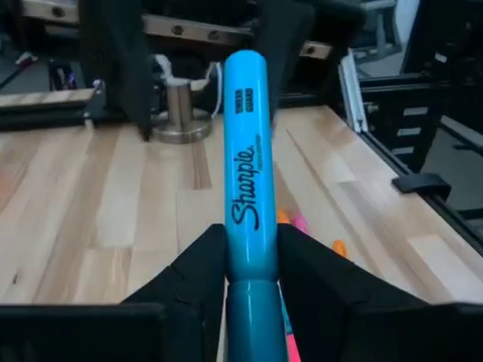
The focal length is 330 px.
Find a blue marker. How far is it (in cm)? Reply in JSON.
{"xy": [256, 322], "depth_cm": 8.8}
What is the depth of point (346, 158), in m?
0.438
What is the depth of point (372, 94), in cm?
58.3
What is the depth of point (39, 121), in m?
0.544
